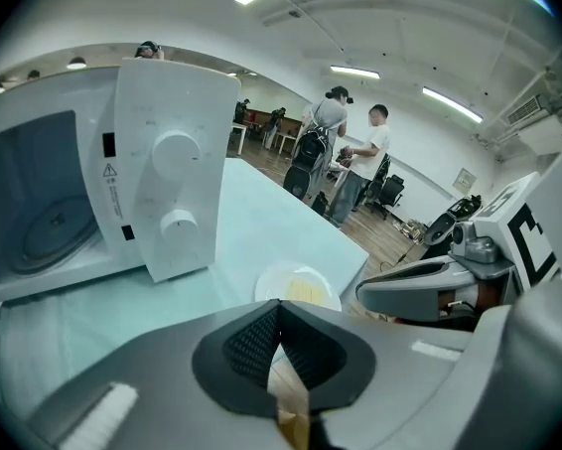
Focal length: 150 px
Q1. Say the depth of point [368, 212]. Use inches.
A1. Roughly 130.3 in from the viewpoint.

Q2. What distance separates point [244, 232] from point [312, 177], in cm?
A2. Looks like 143.9 cm.

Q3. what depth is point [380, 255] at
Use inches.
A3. Roughly 80.0 in from the viewpoint.

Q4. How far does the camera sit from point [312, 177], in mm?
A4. I'd estimate 1594 mm.

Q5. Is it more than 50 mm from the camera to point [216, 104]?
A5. Yes

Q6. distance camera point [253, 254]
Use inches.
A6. Roughly 11.4 in.

